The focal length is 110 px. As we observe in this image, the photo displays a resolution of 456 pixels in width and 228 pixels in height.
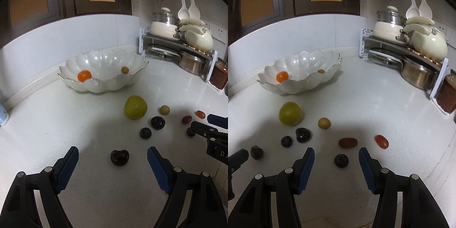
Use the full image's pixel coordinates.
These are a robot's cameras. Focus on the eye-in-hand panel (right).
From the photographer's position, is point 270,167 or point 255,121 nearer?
point 270,167

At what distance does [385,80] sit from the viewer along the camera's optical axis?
34.6 cm

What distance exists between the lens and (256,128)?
19.7cm

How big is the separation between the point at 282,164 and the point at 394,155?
0.638 ft

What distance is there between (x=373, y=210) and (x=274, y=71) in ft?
1.588

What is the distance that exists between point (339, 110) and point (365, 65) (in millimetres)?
310

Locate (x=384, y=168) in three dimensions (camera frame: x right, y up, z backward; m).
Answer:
(0.034, -0.043, -0.074)

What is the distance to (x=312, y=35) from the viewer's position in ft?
1.235

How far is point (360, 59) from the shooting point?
49.6 cm

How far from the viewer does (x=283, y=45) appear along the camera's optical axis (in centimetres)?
34.7

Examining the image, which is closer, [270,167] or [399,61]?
[270,167]

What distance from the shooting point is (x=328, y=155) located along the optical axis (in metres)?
0.166

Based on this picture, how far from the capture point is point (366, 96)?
274 mm

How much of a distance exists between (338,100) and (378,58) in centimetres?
45.2

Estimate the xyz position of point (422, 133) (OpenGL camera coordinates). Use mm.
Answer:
(185, -41, -194)

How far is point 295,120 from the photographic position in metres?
0.189

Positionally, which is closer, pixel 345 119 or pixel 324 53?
pixel 345 119
